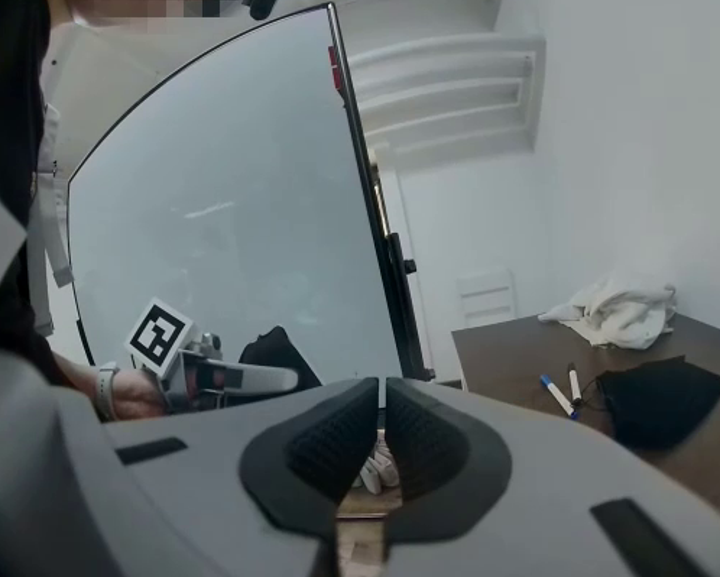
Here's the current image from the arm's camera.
Need to know the nearer one: pixel (485, 216) or pixel (363, 436).
[1] pixel (485, 216) [2] pixel (363, 436)
2
What's the range from the camera to pixel (372, 107)?
[1] 2211 mm [2] 1085 mm
2
Tell me if pixel (472, 233) is nearer to the camera than 600 mm.
[1] No [2] Yes
1
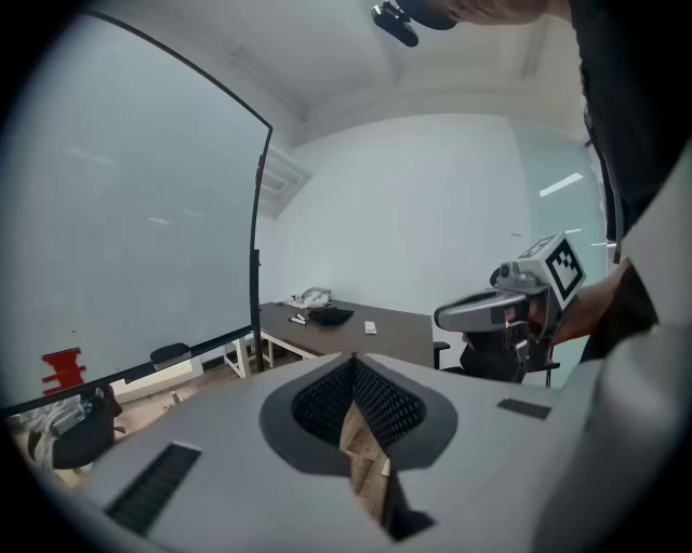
What's the range from the camera to pixel (252, 163)?
[1] 196 mm [2] 519 mm [3] 120 mm [4] 319 mm
2
Tell me if pixel (418, 251) is nearer to the camera than 500 mm.
[1] No [2] Yes
1
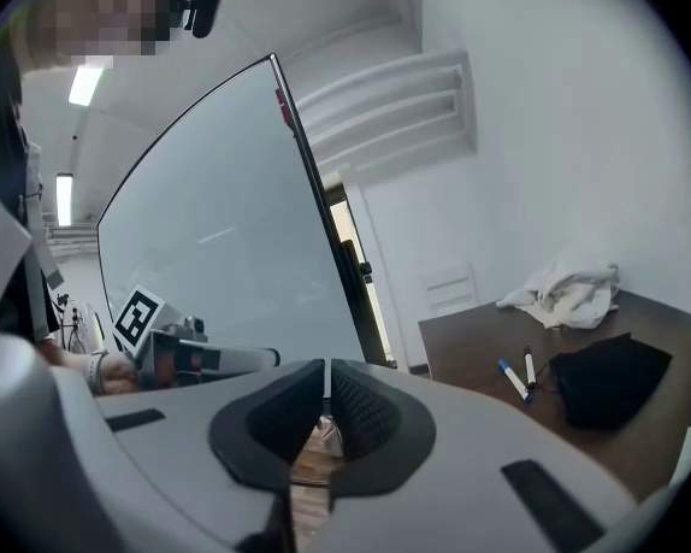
What's the range from the camera to pixel (411, 286)?
[1] 464 mm [2] 785 mm [3] 1329 mm
3
Tell me if pixel (496, 280) is nearer to the camera than 3000 mm.
[1] Yes [2] No
1
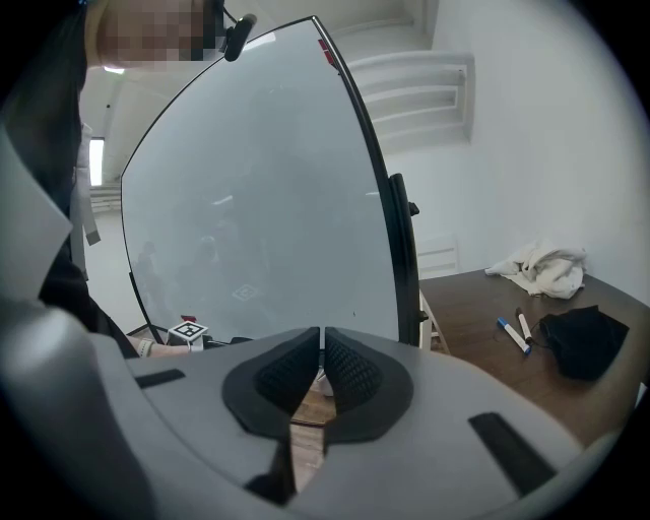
What's the range from the camera to pixel (369, 205)?
[1] 447 mm [2] 241 mm
2
Tell me if pixel (263, 220) is nearer to the camera than 100 mm.
[1] Yes [2] No
2
